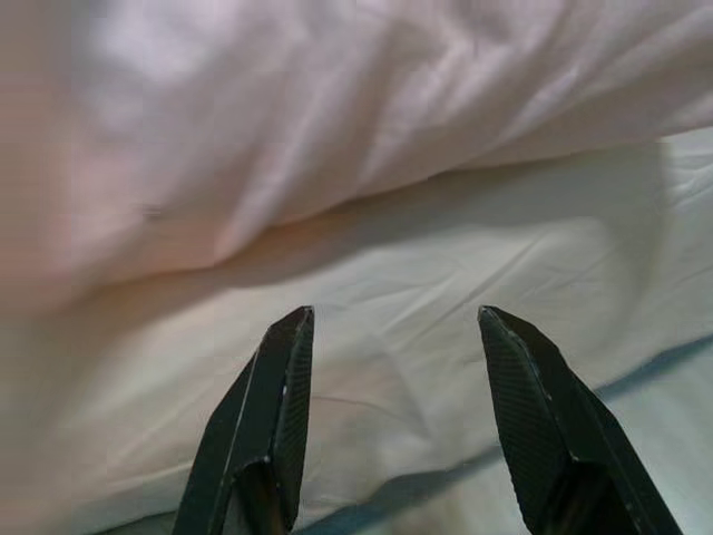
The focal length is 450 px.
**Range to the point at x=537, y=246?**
23.0 cm

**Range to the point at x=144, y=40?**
13.3 cm

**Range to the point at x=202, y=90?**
13.5 cm

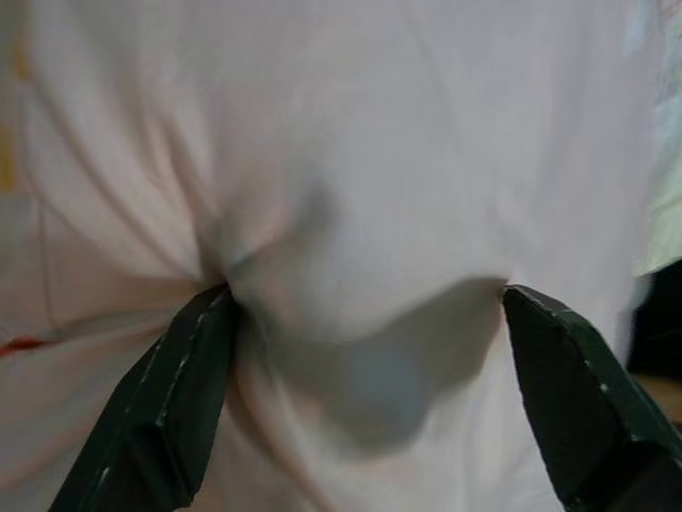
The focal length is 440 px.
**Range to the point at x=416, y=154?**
9.0 cm

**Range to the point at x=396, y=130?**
8.7 cm

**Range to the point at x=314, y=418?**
9.5 cm

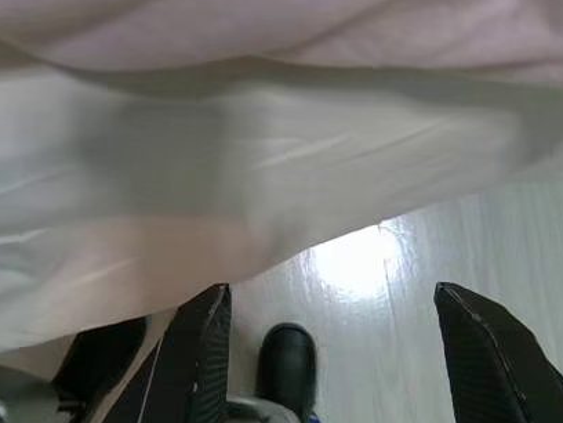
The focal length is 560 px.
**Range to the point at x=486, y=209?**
65.1 cm

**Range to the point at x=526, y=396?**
7.5 cm

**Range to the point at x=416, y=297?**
64.3 cm

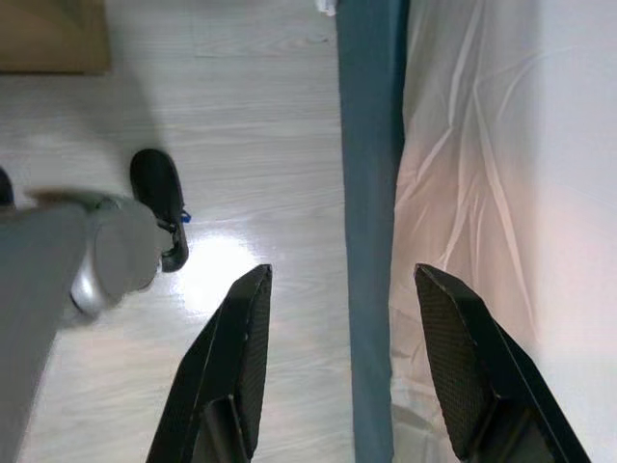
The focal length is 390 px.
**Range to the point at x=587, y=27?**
25.6 cm

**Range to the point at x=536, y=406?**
6.7 cm

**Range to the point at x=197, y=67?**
60.0 cm

